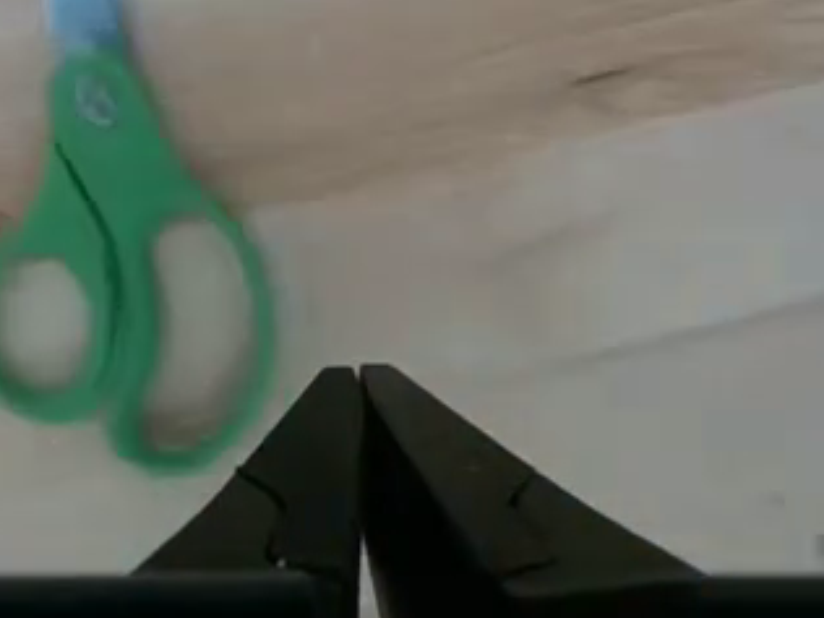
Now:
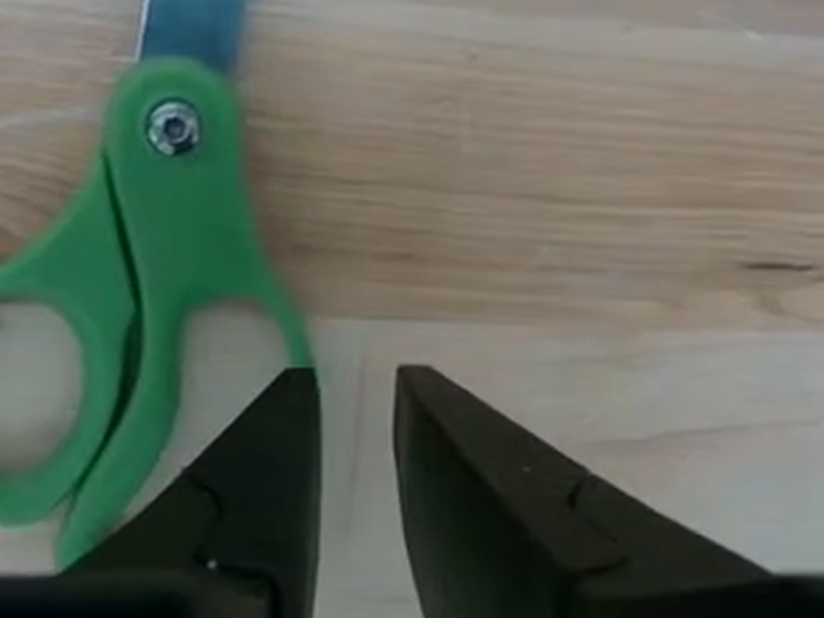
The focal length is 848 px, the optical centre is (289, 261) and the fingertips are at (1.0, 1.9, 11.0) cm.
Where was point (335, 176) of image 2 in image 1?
[228, 102]
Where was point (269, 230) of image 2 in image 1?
[193, 160]
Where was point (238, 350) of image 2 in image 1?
[194, 254]
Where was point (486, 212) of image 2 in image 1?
[352, 97]
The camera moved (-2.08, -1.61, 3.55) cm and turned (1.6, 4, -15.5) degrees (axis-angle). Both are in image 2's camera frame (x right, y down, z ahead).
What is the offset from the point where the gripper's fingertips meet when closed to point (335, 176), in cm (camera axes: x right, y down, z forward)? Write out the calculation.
Match in image 1: (228, 102)
Lens distortion: small
Corrected for the turn = (228, 102) rotated by (-1.6, -4, 15.5) degrees = (211, 107)
Parallax in x = 211 − 335 = -124 px
Pixels from centre = 211 − 289 = -78 px
Depth = (focal length × move right − pixels from centre × move ahead) / parallax = (848 × (-2.08) − (-78) × 3.55) / (-124) = (-1763.84 − (-276.9)) / (-124) = -1486.94 / (-124) = 12.0 cm
Right of the camera = (x − centre x) × depth / focal length = (335 − 289) × 12.0 / 848 = 0.7 cm
Down from the camera = (y − centre y) × depth / focal length = (176 − 261) × 12.0 / 848 = -1.2 cm
From the fingertips = (right, down, depth) − fingertips = (0.7, -1.2, 12.0) − (1.0, 1.9, 11.0) = (-0.3, -3.1, 1.0) cm
Is that point where the fingertips would close? no
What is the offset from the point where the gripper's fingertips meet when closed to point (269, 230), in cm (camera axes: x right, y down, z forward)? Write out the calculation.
Match in image 1: (193, 160)
Lens distortion: small
Corrected for the turn = (193, 160) rotated by (-1.6, -4, 15.5) degrees = (161, 153)
Parallax in x = 161 − 269 = -108 px
Pixels from centre = 161 − 289 = -128 px
Depth = (focal length × move right − pixels from centre × move ahead) / parallax = (848 × (-2.08) − (-128) × 3.55) / (-108) = (-1763.84 − (-454.4)) / (-108) = -1309.44 / (-108) = 12.1 cm
Right of the camera = (x − centre x) × depth / focal length = (269 − 289) × 12.1 / 848 = -0.3 cm
Down from the camera = (y − centre y) × depth / focal length = (230 − 261) × 12.1 / 848 = -0.4 cm
From the fingertips = (right, down, depth) − fingertips = (-0.3, -0.4, 12.1) − (1.0, 1.9, 11.0) = (-1.3, -2.3, 1.1) cm
Is that point where the fingertips would close? no
